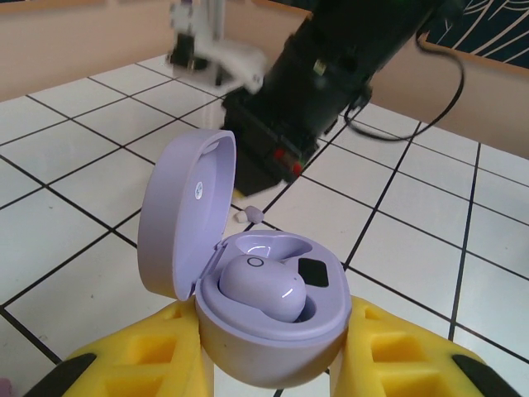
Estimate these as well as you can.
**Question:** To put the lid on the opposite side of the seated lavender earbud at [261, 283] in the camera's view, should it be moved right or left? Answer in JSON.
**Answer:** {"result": "right"}

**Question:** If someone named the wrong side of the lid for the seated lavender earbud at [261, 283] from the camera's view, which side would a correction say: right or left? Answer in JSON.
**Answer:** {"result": "right"}

